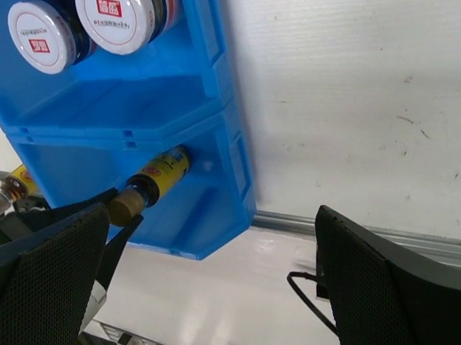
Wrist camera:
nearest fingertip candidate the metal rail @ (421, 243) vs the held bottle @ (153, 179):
The held bottle
